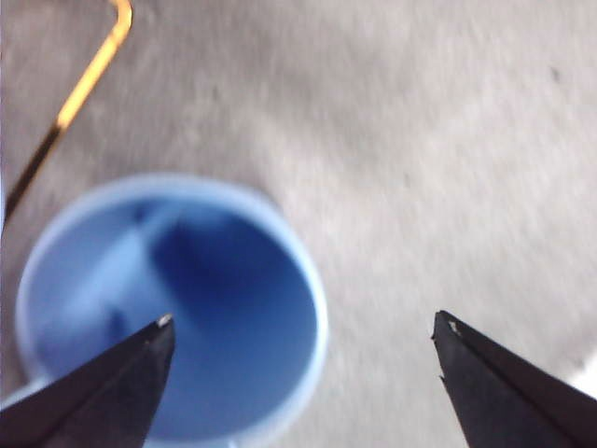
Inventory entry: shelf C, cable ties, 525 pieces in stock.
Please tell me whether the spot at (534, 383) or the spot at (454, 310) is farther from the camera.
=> the spot at (454, 310)
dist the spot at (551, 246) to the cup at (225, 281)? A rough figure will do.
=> 7 inches
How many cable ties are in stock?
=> There are 525 pieces in stock.
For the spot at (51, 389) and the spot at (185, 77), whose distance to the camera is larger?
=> the spot at (185, 77)
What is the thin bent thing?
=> A yellow and dark rod or wire
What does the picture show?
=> A blurry close view of a hollow, round blue object on a grey surface, with dark gripper tips at the bottom edge and a thin bent yellow and dark object at the upper left.
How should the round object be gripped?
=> Gently, by its rim
